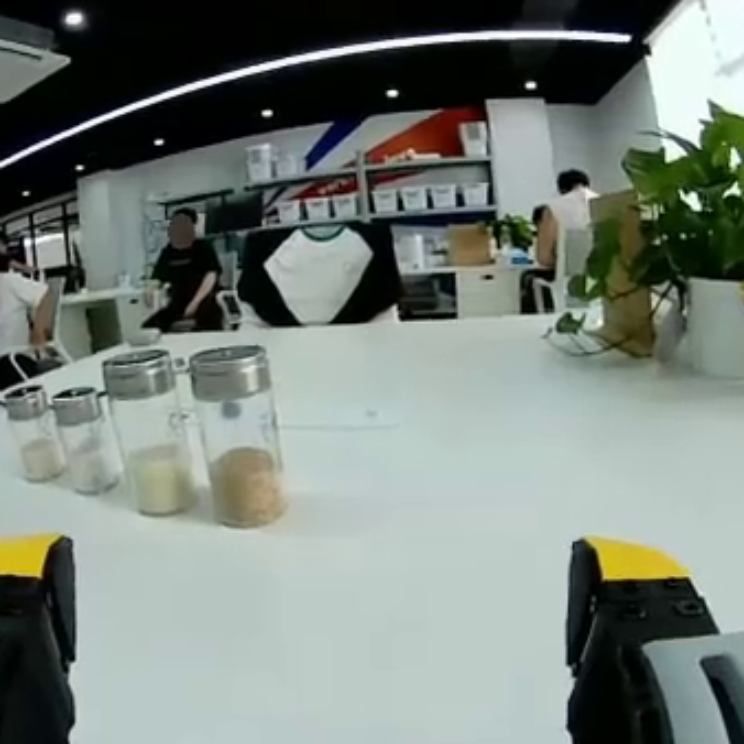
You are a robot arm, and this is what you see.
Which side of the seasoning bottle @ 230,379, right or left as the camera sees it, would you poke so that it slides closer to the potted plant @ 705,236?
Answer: left
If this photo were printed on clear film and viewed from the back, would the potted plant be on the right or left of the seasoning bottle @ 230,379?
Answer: left
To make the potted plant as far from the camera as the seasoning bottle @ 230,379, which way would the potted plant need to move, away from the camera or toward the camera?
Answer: toward the camera
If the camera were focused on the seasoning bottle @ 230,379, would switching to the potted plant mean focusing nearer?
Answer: no
